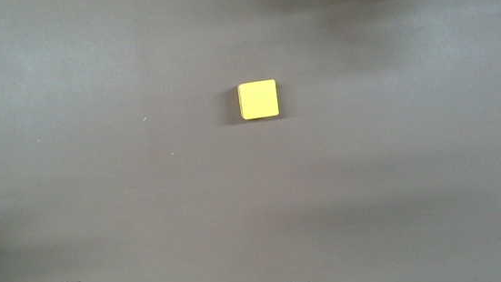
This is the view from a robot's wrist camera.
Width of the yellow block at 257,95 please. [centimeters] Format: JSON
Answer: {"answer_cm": 5.2}
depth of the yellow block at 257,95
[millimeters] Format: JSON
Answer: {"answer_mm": 483}
